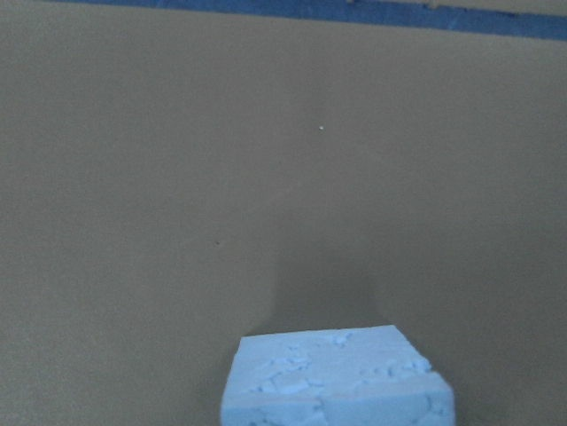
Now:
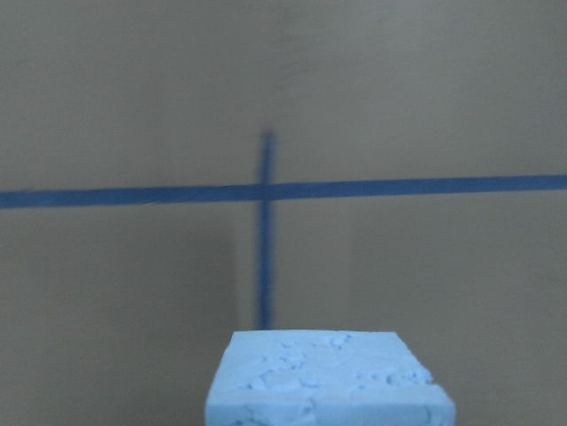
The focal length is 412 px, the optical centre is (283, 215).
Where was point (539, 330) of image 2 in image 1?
out of view
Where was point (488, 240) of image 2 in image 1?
out of view
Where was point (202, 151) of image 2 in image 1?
out of view
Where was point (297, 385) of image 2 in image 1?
moved
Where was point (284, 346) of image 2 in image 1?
moved
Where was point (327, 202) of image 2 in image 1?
out of view
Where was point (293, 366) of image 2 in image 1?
moved
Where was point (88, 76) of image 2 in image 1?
out of view
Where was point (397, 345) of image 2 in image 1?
moved
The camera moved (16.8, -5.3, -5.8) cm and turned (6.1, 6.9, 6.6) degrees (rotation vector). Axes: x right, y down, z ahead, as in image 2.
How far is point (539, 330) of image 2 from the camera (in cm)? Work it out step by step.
In image 1: out of view, so can't triangulate
Depth ≈ 27.1 cm
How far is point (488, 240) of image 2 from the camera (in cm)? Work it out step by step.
In image 1: out of view, so can't triangulate
Depth ≈ 27.1 cm
